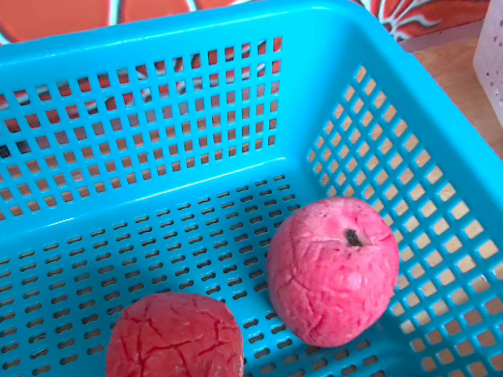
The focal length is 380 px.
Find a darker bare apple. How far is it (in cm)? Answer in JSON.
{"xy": [173, 368], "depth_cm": 16.2}
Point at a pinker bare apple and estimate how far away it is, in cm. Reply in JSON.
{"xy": [332, 271], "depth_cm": 18.2}
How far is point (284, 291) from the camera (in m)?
0.20
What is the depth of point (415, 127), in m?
0.20
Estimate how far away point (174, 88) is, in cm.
22.8
